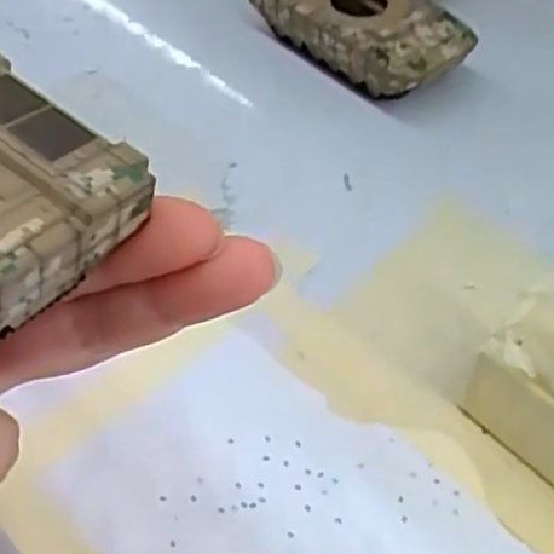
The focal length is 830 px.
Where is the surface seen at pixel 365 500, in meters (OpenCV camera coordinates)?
(0.025, 0.064, 0.236)

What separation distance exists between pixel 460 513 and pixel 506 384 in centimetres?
3.9

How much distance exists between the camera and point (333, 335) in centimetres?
27.4

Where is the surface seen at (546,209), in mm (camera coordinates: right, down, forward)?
(100, -25, 309)

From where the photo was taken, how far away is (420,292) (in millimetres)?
286

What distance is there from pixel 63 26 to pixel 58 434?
0.212m

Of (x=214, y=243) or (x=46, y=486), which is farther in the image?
(x=46, y=486)

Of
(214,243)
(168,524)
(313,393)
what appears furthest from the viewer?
(313,393)

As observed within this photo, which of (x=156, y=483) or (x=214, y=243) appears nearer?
(x=214, y=243)

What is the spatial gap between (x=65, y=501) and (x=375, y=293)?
121 millimetres

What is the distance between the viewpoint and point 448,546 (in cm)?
22.6

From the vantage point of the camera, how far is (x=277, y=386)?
0.841 ft

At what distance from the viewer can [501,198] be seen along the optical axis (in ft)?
1.028

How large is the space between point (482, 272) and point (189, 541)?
0.136 meters

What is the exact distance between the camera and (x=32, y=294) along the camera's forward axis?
0.454 feet

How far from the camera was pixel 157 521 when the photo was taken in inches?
9.04

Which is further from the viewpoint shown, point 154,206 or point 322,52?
point 322,52

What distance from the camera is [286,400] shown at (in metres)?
0.254

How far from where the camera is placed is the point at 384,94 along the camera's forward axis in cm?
34.8

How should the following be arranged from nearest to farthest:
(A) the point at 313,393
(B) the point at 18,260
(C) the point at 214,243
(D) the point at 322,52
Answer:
(B) the point at 18,260
(C) the point at 214,243
(A) the point at 313,393
(D) the point at 322,52

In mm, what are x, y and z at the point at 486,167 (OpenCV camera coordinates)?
(82, -43, 327)

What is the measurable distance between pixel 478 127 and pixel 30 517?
0.231 meters

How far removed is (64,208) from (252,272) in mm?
38
